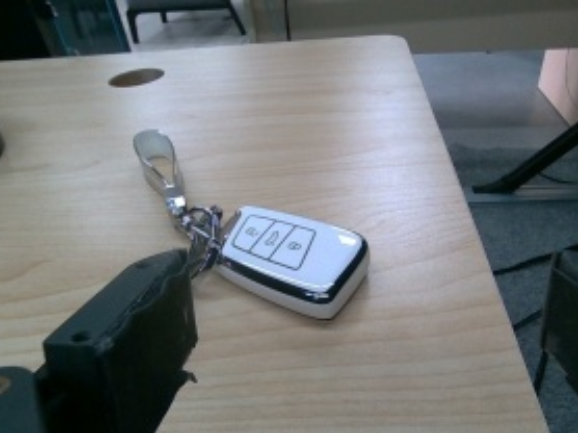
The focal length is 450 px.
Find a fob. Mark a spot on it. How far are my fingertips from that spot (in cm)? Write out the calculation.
Where the fingertips would meet: pixel (367, 275), depth ≈ 11.2 cm
Fob: pixel (294, 259), depth ≈ 17.3 cm
Forward = object depth − fingertip depth = 17.3 − 11.2 = 6.1 cm
Right of the fingertips ≈ -2.3 cm
Down from the fingertips ≈ -0.3 cm
Straight-line distance = √(forward² + right² + down²) = √(6.1² + (-2.3)² + (-0.3)²) = 6.5 cm
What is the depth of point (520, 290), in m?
1.07
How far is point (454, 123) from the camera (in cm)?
178.0
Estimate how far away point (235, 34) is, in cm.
306.1
